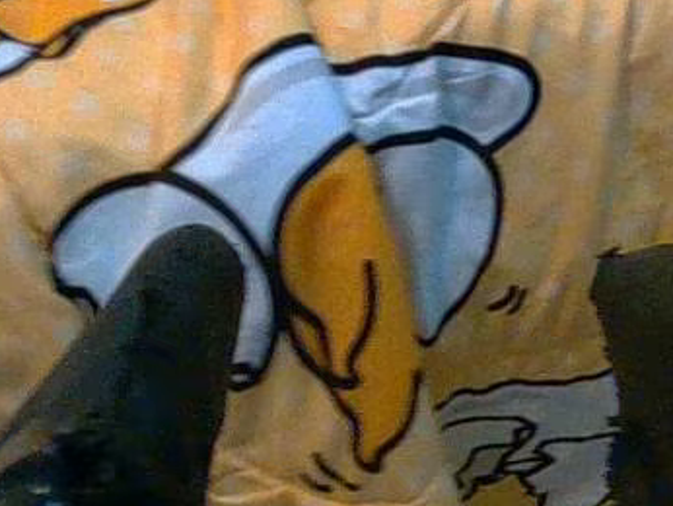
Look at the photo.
Query: what's the real distance the surface at (551,310) to the surface at (520,479)
Use inches. Roughly is fine. Tell me briefly.
Result: 7 inches or so.
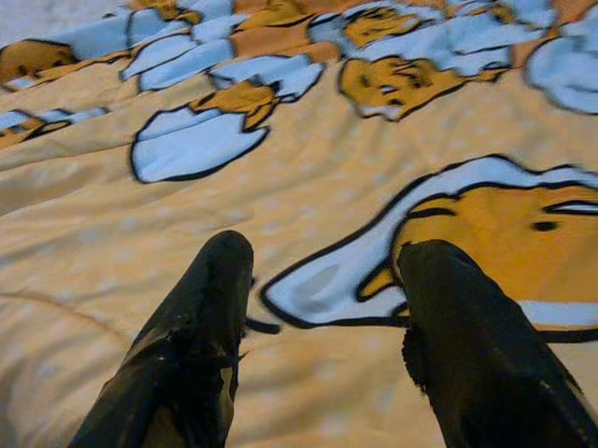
Query: what's the real distance the surface at (287,434) to the surface at (375,185)
Use inches. Roughly is fine. Tell me briefly.
Result: 7 inches or so.
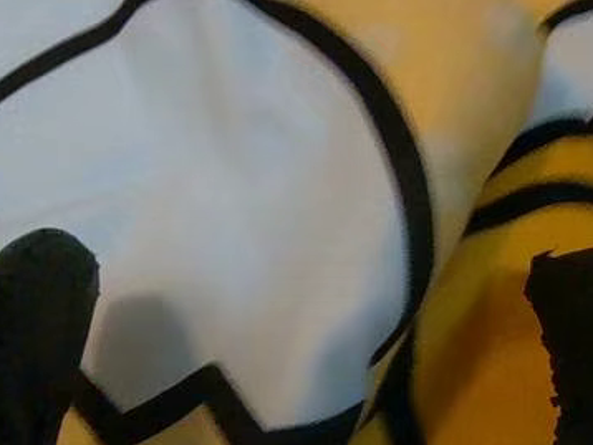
Query: what's the real distance the surface at (38,12) to the surface at (317,369)
Use inches. Roughly is fine. Tell me briefly.
Result: 4 inches or so.
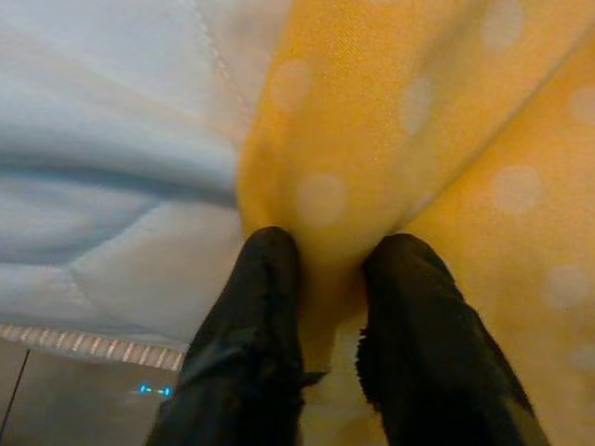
Query: what's the real distance the surface at (1,74) to the surface at (583,356)
Use inches. Roughly is fine. Tell me briefly.
Result: 5 inches or so.
